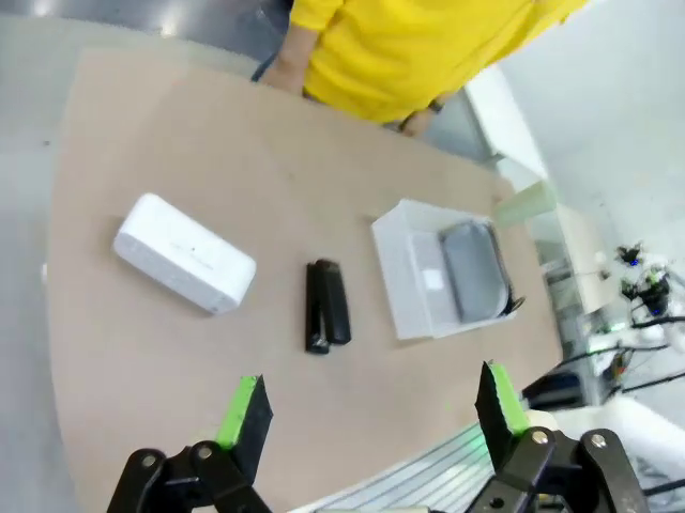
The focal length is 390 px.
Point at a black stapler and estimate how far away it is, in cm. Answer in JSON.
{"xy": [326, 305], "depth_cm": 46.6}
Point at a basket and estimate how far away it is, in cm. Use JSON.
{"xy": [387, 262], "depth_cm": 60.0}
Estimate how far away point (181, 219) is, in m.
0.332
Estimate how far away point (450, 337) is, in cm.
68.7
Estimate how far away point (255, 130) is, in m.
0.525
